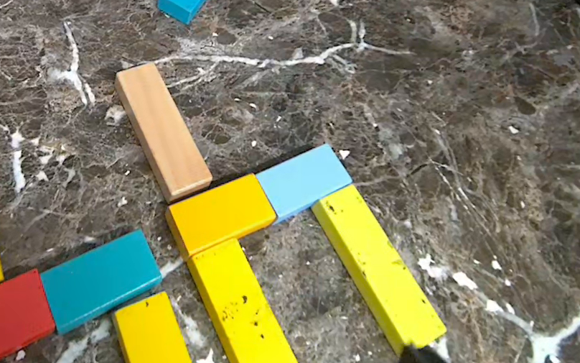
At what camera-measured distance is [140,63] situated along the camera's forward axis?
32.8 cm

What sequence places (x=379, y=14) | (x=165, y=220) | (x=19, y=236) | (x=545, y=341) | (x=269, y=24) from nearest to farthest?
(x=19, y=236) → (x=165, y=220) → (x=545, y=341) → (x=269, y=24) → (x=379, y=14)

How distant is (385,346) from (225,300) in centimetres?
9.8

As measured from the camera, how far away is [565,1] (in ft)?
1.781

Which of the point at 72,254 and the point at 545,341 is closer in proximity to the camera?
the point at 72,254

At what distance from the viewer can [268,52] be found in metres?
0.377

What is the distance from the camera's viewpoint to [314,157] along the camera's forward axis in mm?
335

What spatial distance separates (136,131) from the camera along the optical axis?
0.997ft

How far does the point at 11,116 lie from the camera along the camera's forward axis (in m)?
0.274

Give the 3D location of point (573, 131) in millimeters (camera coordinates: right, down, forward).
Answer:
(214, -44, 459)

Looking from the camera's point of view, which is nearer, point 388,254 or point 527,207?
point 388,254

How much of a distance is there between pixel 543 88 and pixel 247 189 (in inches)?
11.54

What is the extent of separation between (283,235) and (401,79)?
6.71 inches

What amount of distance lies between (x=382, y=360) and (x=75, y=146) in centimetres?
21.3

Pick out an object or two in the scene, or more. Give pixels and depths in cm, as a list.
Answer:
- teal block (98,279): 24.8 cm
- light blue block (303,178): 32.6 cm
- orange-yellow block (220,213): 29.2 cm

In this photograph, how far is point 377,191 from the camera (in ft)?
1.183

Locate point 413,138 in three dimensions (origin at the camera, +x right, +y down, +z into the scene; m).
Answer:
(0.084, -0.033, 0.393)

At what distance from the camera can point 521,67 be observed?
473mm
